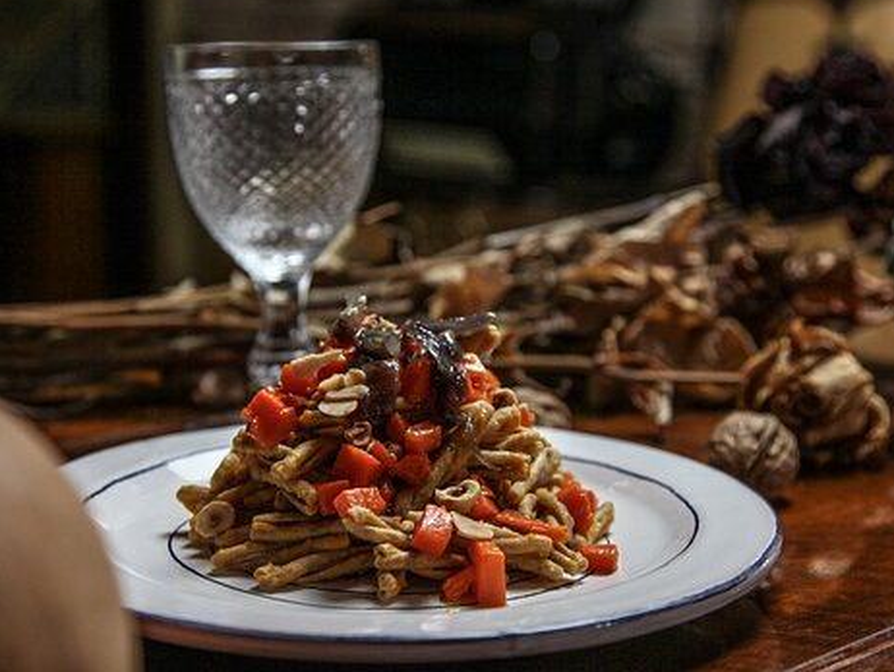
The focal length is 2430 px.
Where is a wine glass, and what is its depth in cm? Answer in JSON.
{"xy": [273, 161], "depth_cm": 112.1}
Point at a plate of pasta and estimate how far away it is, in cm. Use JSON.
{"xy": [413, 514], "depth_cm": 85.6}
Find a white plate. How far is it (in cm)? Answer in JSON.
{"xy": [651, 585], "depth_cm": 80.8}
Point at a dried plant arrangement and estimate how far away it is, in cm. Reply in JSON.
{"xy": [536, 285], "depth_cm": 126.2}
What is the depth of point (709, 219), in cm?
132.6
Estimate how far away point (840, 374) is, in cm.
107.4
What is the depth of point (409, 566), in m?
0.84
